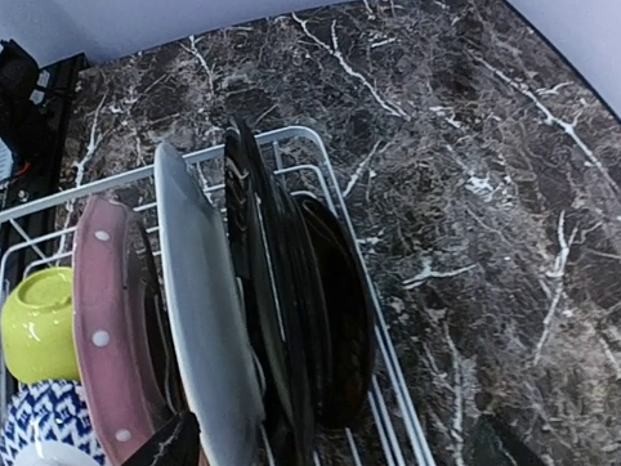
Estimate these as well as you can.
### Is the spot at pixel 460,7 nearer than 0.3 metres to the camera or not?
no

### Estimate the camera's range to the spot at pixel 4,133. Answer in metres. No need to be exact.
0.43 metres

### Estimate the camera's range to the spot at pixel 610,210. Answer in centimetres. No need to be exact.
40 centimetres

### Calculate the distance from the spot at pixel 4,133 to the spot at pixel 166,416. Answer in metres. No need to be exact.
0.42 metres

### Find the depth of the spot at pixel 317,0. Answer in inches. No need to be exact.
26 inches

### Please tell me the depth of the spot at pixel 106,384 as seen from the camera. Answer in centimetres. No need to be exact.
18 centimetres

